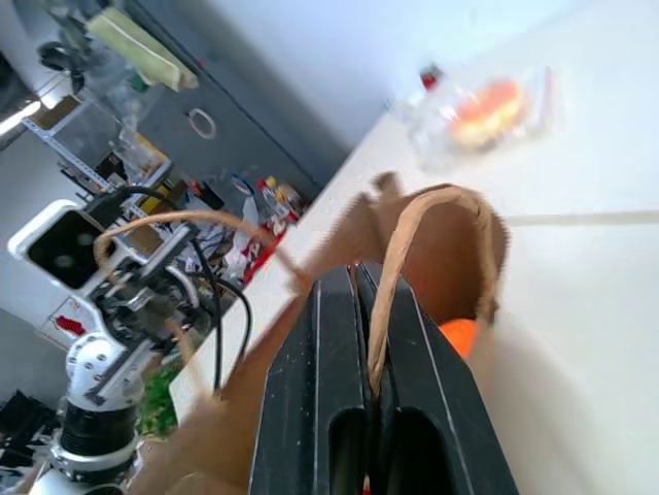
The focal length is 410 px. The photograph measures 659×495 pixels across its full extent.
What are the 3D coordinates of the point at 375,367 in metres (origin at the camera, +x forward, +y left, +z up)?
(0.063, -0.008, -0.019)

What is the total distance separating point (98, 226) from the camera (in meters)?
0.249

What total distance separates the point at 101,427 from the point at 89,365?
51mm

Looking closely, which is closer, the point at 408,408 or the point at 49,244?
the point at 408,408

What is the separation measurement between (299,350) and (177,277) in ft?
0.689

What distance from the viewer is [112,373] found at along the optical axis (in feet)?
0.976

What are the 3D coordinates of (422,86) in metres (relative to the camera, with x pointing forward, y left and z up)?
(0.861, -0.210, 0.342)

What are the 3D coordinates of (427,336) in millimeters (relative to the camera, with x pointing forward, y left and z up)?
(67, -17, -15)

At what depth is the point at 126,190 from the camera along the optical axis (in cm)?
27.1

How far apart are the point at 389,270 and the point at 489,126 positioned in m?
0.444

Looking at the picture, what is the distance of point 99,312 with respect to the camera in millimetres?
248

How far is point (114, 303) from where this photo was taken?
0.240 metres

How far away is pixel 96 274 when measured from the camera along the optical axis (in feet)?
0.810

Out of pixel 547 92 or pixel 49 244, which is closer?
pixel 49 244

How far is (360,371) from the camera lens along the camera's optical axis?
6.0 centimetres

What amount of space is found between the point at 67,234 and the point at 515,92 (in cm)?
47.0

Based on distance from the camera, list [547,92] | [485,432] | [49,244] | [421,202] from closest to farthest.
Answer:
[485,432] → [421,202] → [49,244] → [547,92]

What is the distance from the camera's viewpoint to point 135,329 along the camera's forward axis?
254 millimetres

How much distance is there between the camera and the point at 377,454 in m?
0.061

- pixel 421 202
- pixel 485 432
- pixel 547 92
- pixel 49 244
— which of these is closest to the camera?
pixel 485 432

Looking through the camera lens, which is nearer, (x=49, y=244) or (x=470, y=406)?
(x=470, y=406)

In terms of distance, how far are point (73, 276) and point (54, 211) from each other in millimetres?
41

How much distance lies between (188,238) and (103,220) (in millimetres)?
54
